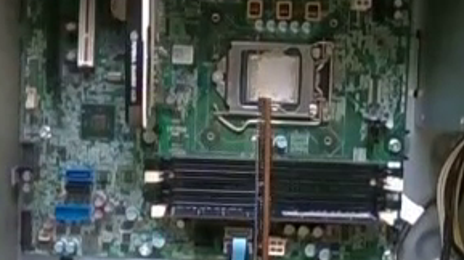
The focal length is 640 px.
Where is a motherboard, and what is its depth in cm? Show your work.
Position in the image: (272, 2)
Edge pixels: (23, 63), (406, 80)
Apparent span = sqrt((406 - 23)^2 + (80 - 63)^2) = 383 px
Real span ≈ 24.5 cm
Depth = focal length * real span / apparent span = 640 * 24.5 / 383 = 40.9 cm
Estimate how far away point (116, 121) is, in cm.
40.5
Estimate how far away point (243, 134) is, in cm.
40.8
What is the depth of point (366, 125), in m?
0.41
